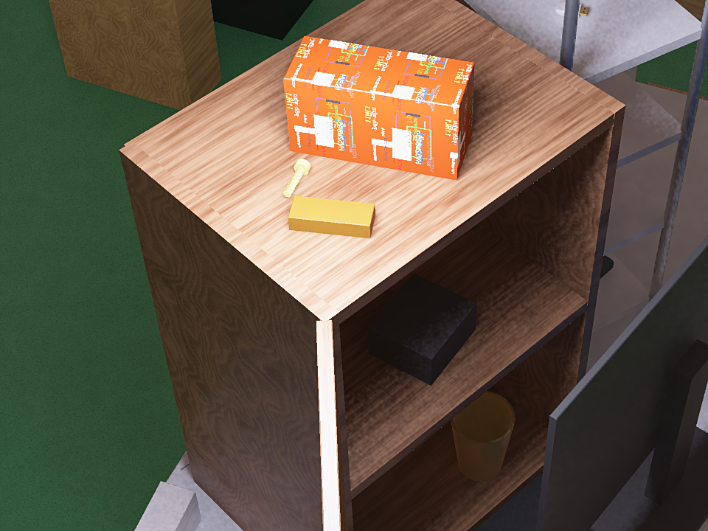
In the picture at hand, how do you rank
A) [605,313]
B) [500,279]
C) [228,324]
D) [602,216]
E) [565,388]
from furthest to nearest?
[605,313]
[565,388]
[500,279]
[602,216]
[228,324]

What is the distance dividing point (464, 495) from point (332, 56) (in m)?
0.702

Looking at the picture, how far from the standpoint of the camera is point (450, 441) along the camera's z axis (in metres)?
1.832

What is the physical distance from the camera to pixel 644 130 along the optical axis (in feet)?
5.732

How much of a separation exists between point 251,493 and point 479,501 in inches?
12.11

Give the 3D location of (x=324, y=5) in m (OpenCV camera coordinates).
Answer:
(-0.084, -0.729, 3.844)

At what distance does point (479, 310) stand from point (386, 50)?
403 mm

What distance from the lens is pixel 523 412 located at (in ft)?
6.100

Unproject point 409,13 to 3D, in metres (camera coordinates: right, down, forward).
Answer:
(0.061, -0.276, 1.500)

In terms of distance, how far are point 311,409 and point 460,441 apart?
0.419 m

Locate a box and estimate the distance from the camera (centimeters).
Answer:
[422, 328], 152.2 centimeters

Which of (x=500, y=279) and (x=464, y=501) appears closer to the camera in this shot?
(x=500, y=279)

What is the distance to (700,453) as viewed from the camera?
1.813m

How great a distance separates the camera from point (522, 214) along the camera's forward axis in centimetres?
160.9

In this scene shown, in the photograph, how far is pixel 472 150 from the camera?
1354 millimetres

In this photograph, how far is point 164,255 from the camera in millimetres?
1438

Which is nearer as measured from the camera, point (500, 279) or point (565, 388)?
point (500, 279)

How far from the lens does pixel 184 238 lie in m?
1.367

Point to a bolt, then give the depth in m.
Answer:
[300,171], 1.328 m
